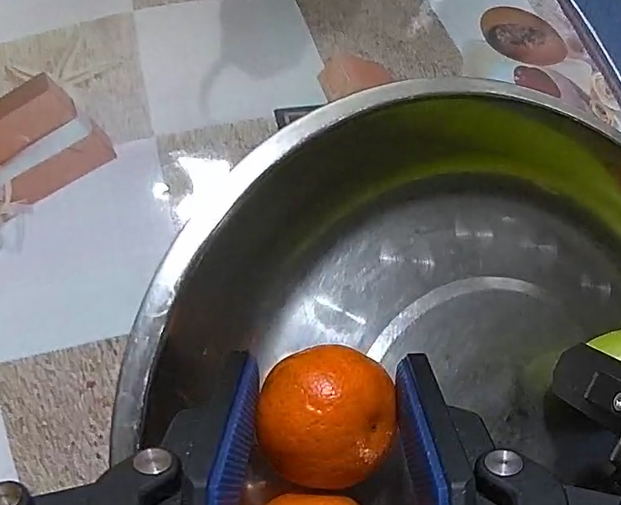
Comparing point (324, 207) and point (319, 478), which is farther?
point (324, 207)

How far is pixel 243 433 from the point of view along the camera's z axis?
0.097m

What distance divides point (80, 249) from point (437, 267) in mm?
117

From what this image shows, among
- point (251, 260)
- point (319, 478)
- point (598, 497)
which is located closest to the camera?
point (598, 497)

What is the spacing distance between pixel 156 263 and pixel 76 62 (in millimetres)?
86

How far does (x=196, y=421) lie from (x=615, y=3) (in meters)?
0.344

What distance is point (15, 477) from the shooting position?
0.396 feet

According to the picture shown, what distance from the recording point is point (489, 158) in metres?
0.173

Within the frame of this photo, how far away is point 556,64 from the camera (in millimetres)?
219

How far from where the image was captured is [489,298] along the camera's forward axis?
16.9cm

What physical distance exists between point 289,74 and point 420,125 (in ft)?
0.182

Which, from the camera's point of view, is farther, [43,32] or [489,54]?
[489,54]

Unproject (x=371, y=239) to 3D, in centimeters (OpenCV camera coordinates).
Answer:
(2.0, -0.4, 16.5)

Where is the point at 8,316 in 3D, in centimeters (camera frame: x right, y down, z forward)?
(-9.3, 2.0, 13.5)

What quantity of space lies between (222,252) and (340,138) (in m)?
0.049

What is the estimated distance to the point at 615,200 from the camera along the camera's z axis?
176 mm

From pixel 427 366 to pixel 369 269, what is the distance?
0.188 ft

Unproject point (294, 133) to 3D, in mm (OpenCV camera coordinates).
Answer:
(-5, -33, 138)

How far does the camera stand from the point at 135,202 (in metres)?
0.155

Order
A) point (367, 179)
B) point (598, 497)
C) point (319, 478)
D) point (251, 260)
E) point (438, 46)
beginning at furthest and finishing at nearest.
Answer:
point (438, 46) > point (367, 179) > point (251, 260) > point (319, 478) > point (598, 497)

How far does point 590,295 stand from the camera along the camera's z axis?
0.586 ft

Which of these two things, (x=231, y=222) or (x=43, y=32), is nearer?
(x=231, y=222)

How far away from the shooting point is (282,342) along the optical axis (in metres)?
0.148
